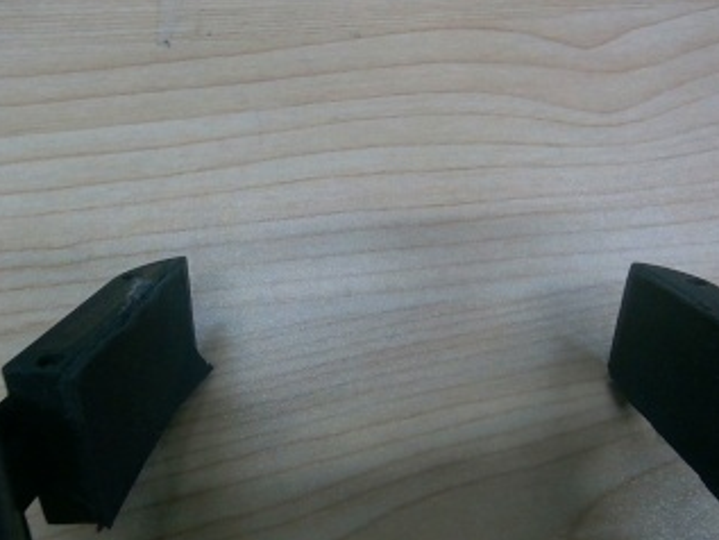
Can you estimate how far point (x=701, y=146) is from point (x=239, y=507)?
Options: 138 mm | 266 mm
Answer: 138 mm
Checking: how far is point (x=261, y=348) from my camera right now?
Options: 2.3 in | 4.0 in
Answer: 4.0 in
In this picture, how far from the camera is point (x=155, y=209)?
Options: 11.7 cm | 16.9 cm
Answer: 11.7 cm
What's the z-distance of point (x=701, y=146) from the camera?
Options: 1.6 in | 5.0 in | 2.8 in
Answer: 5.0 in
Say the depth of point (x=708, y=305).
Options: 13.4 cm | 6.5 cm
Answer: 6.5 cm
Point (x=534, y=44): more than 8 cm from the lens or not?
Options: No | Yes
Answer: Yes
